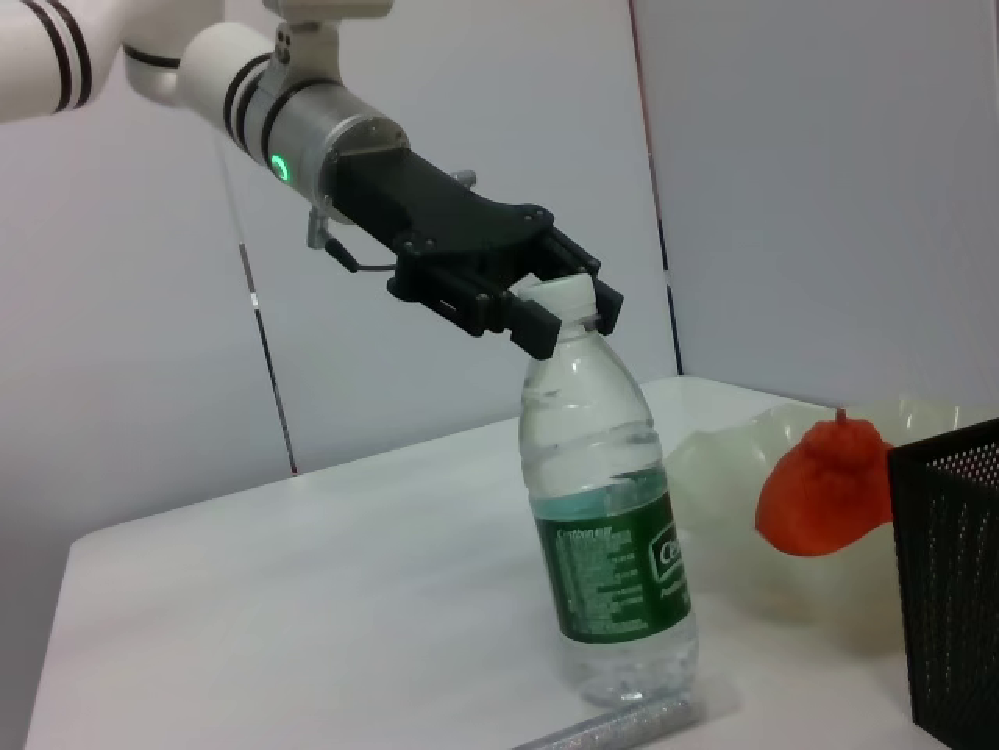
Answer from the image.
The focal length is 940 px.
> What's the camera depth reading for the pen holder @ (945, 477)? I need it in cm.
31.0
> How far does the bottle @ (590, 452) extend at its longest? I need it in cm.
18.0
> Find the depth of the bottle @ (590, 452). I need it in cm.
38.6
